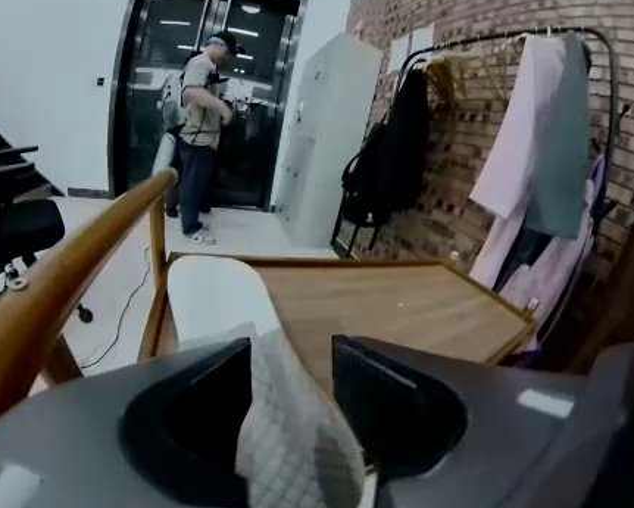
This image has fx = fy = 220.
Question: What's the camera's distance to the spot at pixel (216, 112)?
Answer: 119.9 cm

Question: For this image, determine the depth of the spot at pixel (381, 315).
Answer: 31.8 cm

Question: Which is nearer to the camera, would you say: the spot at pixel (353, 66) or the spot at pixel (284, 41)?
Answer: the spot at pixel (353, 66)

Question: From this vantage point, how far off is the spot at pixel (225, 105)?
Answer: 119.6 cm

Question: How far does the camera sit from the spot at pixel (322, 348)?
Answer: 23.6 cm

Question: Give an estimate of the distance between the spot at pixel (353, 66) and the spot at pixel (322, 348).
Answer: 196.8 cm

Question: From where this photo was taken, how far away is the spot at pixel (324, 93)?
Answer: 150.1 cm

